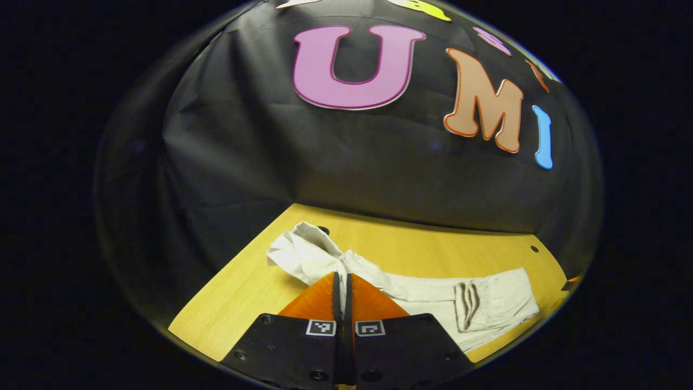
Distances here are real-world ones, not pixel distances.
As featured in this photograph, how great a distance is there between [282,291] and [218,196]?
40.7 cm

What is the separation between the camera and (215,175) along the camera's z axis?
41.7cm

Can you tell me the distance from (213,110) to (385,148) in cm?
47.6

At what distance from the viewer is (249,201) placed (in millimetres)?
487

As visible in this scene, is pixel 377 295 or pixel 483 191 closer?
pixel 377 295

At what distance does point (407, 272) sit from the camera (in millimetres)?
345

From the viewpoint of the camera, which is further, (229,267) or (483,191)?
(483,191)

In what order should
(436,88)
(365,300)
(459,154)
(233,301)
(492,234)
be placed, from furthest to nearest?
(492,234) → (459,154) → (436,88) → (233,301) → (365,300)

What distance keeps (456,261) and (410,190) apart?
26.3cm

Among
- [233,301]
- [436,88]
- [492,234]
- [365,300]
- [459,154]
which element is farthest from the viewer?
[492,234]

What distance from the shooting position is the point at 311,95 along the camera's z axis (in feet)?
1.041

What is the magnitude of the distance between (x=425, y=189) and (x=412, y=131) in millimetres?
181

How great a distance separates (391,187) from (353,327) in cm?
41.5

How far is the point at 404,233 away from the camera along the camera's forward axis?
1.644 ft

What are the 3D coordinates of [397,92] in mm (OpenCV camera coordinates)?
(110, -258, 296)

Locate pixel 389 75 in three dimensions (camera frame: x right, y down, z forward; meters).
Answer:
(0.092, -0.296, 0.273)

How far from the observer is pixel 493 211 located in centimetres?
45.4

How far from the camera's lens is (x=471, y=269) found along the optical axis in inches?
13.20

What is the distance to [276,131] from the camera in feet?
1.225

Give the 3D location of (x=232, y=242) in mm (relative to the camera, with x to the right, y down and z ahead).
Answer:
(-430, 191, 536)

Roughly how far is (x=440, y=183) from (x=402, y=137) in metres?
0.181

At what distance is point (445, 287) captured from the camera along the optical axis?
0.272 meters

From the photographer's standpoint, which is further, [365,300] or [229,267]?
[229,267]
